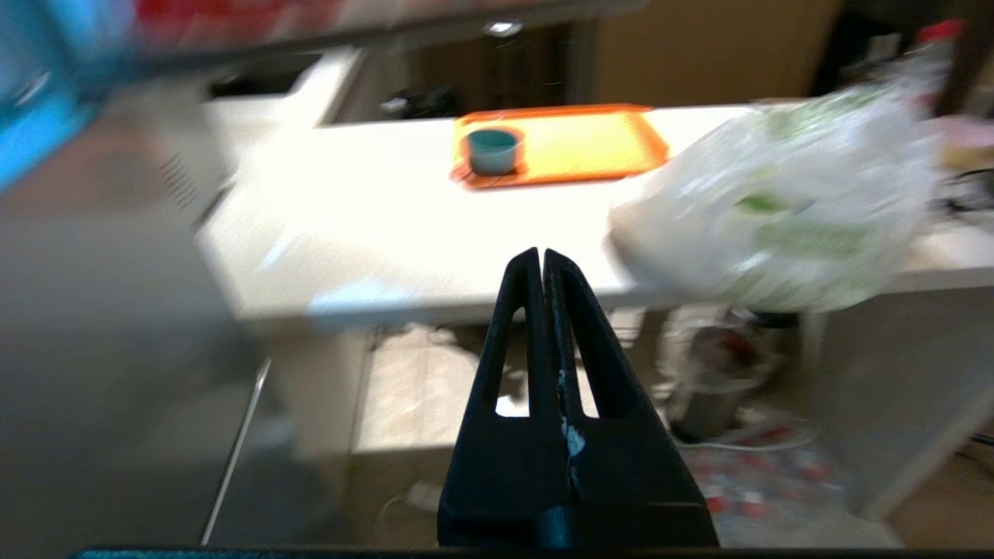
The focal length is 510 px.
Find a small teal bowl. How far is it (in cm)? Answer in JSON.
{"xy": [495, 142], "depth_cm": 94.8}
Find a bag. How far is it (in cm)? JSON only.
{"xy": [771, 220], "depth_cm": 57.3}
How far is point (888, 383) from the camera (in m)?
1.12
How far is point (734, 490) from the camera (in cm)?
119.1
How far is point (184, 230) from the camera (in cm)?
46.8
